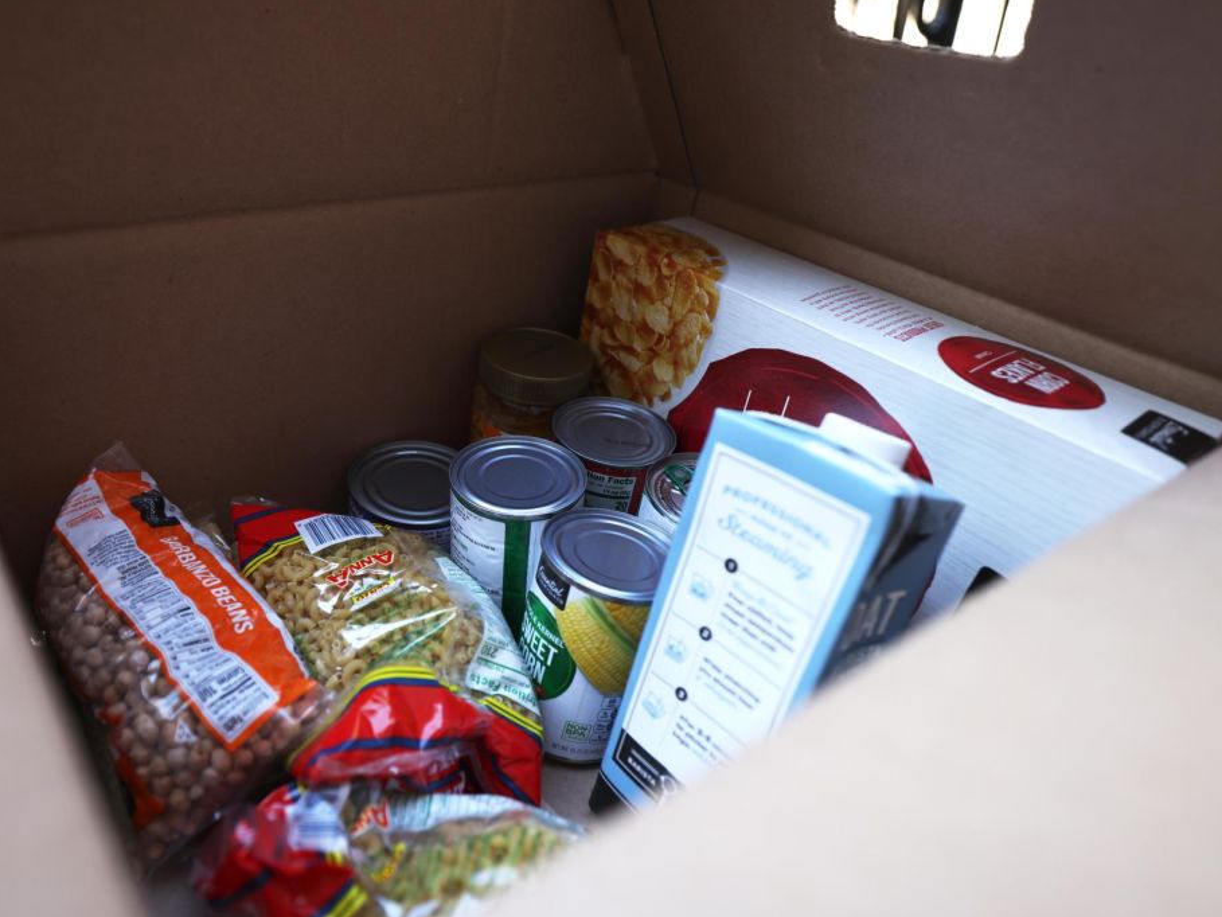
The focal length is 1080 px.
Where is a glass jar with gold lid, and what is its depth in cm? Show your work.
Position in the image: (526, 381)
Endpoints: (471, 426), (577, 339)
Apparent size = sqrt((577 - 471)^2 + (426 - 339)^2) = 137 px
True size ≈ 8.0 cm
Depth = focal length * true size / apparent size = 1080 * 8.0 / 137 = 63.1 cm
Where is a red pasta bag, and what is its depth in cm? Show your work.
Position in the image: (393, 654)
Endpoints: (256, 502), (534, 803)
Apparent size = sqrt((534 - 256)^2 + (803 - 502)^2) = 410 px
True size ≈ 19.8 cm
Depth = focal length * true size / apparent size = 1080 * 19.8 / 410 = 52.2 cm
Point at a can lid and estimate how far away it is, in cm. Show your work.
Position in the image: (516, 476)
Endpoints: (449, 473), (588, 480)
Apparent size = sqrt((588 - 449)^2 + (480 - 473)^2) = 139 px
True size ≈ 7.4 cm
Depth = focal length * true size / apparent size = 1080 * 7.4 / 139 = 57.5 cm
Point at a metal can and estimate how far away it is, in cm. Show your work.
Position in the image: (589, 624)
Endpoints: (562, 759), (609, 511)
Apparent size = sqrt((609 - 562)^2 + (759 - 511)^2) = 252 px
True size ≈ 12.3 cm
Depth = focal length * true size / apparent size = 1080 * 12.3 / 252 = 52.7 cm
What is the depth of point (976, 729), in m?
0.30
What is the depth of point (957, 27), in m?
0.48
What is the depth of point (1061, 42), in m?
0.44
